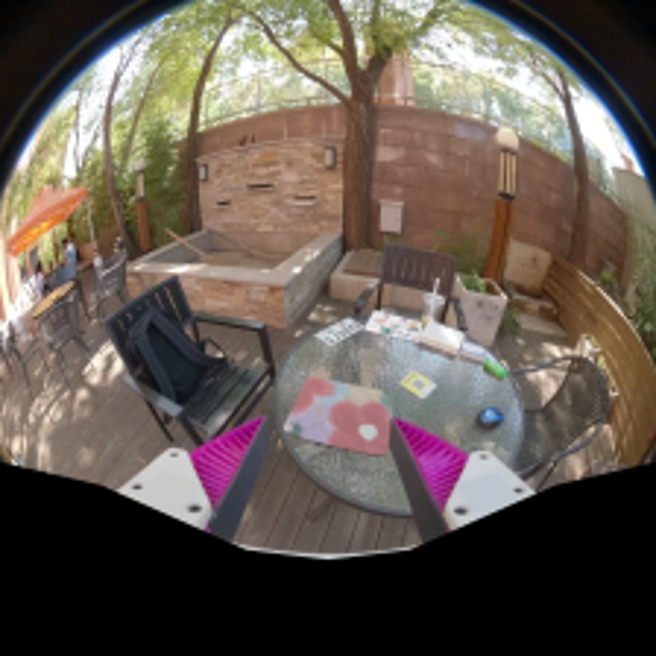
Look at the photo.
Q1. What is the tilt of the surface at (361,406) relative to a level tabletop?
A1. about 1 degree

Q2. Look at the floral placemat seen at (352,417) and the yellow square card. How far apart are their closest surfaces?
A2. about 74 millimeters

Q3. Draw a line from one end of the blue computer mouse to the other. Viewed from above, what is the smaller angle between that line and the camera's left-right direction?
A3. about 6 degrees

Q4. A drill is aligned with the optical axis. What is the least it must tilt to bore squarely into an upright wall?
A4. about 33 degrees

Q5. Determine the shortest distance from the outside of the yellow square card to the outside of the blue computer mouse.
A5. about 165 millimeters

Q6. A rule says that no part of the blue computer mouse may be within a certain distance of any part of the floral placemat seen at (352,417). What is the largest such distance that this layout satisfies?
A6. about 247 millimeters

